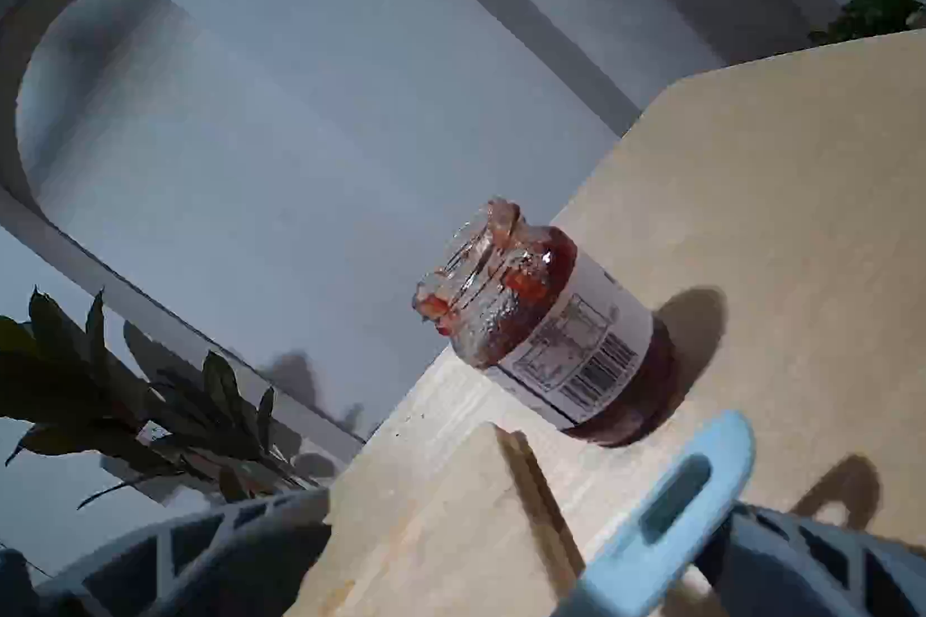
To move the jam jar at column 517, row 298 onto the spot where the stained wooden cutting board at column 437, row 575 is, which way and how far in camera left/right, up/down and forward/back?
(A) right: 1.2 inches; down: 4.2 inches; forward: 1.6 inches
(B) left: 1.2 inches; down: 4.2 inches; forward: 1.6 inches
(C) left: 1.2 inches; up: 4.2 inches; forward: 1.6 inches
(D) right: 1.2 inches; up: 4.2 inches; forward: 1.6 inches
(B)
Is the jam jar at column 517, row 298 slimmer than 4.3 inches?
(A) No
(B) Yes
(B)
